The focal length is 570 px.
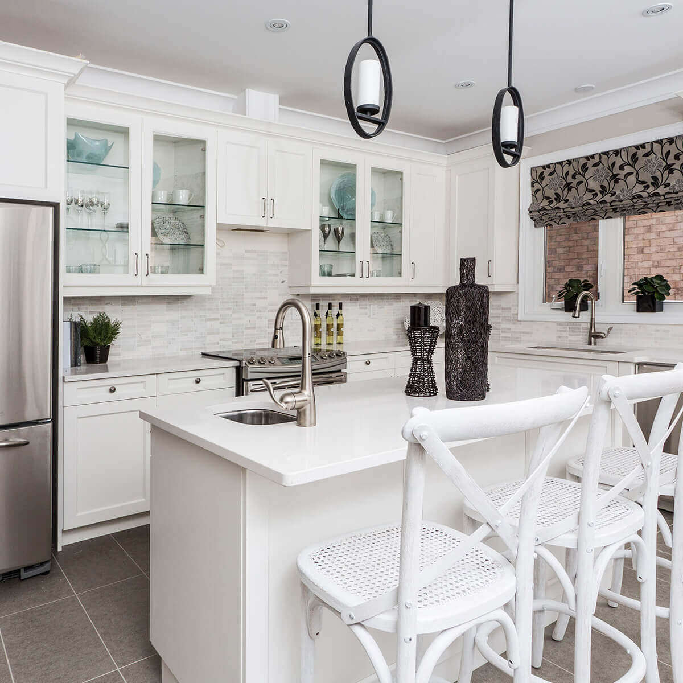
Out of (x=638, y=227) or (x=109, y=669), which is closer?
(x=109, y=669)

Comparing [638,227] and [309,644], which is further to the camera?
[638,227]

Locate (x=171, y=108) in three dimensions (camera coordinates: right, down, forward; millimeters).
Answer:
(-984, -1347, 3322)

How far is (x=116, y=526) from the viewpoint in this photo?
3.12m

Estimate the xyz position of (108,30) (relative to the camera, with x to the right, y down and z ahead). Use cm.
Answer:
(-121, -162, 299)

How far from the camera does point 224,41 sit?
10.3 feet

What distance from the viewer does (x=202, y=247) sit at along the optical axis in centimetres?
351

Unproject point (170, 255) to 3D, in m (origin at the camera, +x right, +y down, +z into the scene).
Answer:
(-1.02, -0.52, 3.43)

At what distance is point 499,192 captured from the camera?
14.5 ft

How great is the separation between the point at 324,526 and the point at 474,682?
84 cm

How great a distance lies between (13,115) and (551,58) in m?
2.88

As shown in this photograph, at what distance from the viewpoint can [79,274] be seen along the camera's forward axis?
10.2 ft

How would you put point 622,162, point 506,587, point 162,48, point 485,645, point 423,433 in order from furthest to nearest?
point 622,162
point 162,48
point 485,645
point 506,587
point 423,433

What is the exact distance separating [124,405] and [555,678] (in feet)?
7.58

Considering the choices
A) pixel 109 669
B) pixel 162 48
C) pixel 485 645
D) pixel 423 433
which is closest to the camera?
pixel 423 433

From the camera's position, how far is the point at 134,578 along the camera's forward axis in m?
2.59

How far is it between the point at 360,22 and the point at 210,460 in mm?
2441

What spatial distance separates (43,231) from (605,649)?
9.22 feet

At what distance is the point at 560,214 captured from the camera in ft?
13.8

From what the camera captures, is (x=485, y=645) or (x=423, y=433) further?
(x=485, y=645)

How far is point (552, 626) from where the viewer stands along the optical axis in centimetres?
223

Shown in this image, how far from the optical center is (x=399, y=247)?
448cm

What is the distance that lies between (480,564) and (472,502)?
0.26 m
